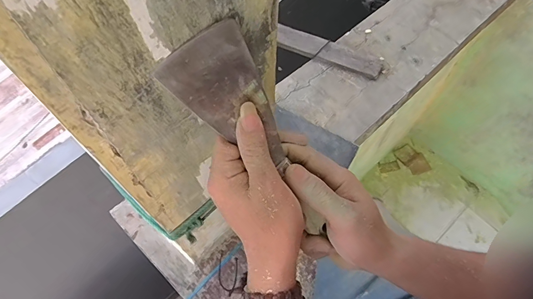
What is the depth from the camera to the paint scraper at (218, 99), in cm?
26.6
